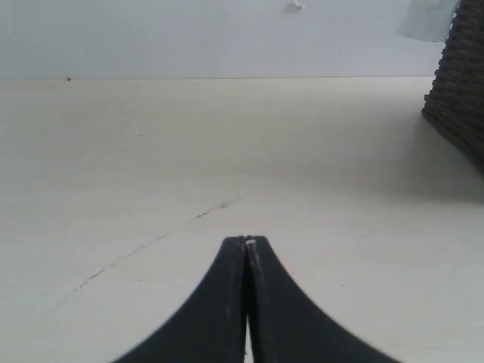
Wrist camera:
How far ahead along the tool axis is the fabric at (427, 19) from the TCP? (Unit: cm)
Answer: 28.3 centimeters
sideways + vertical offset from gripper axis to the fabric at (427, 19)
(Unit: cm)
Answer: 17.6 centimeters right; 7.6 centimeters up
